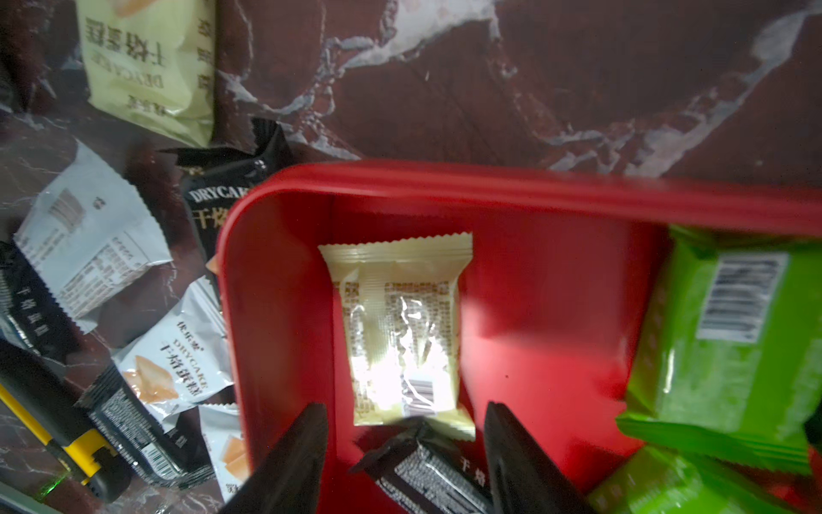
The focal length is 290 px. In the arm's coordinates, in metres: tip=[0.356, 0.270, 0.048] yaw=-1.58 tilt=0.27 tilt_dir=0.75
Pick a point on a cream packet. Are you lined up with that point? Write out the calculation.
Cream packet: pixel (399, 329)
Spot straight below the gripper: (415, 376)
Error right in the picture ≈ -0.006 m
Error up in the picture ≈ 0.019 m
Picture right, in the arm's axes = (cos(yaw), sin(yaw)) = (cos(-1.58), sin(-1.58)) = (-0.009, -1.000)
Picture up, in the arm's axes = (-sin(yaw), cos(yaw)) = (1.000, -0.009)
Move = error right * picture right + error up * picture up = -0.006 * (-0.009, -1.000) + 0.019 * (1.000, -0.009) = (0.019, 0.006) m
Target = tip + move = (0.356, 0.270) + (0.019, 0.006) = (0.375, 0.276) m
Length of the move = sqrt(0.019^2 + 0.006^2) = 0.01992 m
Lined up (within 0.02 m)? 0.01992 < 0.02, so yes
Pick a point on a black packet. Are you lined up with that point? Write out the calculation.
Black packet: pixel (426, 472)
Spot straight below the gripper: (415, 376)
Error right in the picture ≈ 0.005 m
Error up in the picture ≈ -0.047 m
Picture right, in the arm's axes = (cos(yaw), sin(yaw)) = (cos(-1.58), sin(-1.58)) = (-0.009, -1.000)
Picture up, in the arm's axes = (-sin(yaw), cos(yaw)) = (1.000, -0.009)
Move = error right * picture right + error up * picture up = 0.005 * (-0.009, -1.000) + (-0.047) * (1.000, -0.009) = (-0.047, -0.005) m
Target = tip + move = (0.356, 0.270) + (-0.047, -0.005) = (0.309, 0.265) m
Length of the move = sqrt((-0.047)^2 + (-0.005)^2) = 0.047 m
Lined up (within 0.02 m)? 0.047 >= 0.02, so no
